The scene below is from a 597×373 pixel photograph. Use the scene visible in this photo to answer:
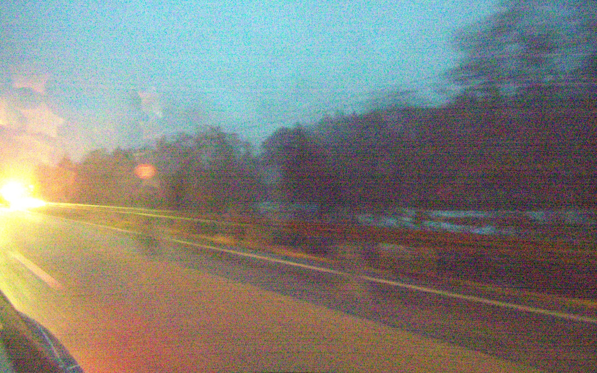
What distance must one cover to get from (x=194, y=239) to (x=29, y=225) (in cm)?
2853

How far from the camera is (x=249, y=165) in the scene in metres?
56.1

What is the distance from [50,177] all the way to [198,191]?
30.0m

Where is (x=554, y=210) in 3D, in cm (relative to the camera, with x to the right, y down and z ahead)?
(1590, 149, 1895)

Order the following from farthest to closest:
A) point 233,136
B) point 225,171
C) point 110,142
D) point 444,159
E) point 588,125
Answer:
point 233,136, point 225,171, point 444,159, point 588,125, point 110,142

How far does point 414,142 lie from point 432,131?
9.35ft

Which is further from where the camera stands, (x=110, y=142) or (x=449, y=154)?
(x=449, y=154)

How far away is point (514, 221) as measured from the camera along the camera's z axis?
59.6 ft

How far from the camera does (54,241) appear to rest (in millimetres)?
9247

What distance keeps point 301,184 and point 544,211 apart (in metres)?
22.0

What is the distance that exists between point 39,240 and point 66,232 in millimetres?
1899

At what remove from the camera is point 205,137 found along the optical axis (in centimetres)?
5105

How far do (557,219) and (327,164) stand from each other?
18888 mm

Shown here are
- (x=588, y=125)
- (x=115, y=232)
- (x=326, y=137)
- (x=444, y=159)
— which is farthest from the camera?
(x=326, y=137)

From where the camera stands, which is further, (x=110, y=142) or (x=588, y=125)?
(x=588, y=125)

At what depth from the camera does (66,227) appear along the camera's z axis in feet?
43.9

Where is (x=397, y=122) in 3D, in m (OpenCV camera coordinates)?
(9.47, -5.61, 28.28)

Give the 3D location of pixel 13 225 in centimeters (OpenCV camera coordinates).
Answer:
(-1300, 180, 1438)

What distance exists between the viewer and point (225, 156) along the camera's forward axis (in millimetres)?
50937

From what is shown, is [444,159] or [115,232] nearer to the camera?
[115,232]

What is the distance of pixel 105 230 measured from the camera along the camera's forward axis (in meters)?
12.0

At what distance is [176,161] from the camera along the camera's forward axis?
54558mm

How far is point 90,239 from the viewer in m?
9.76
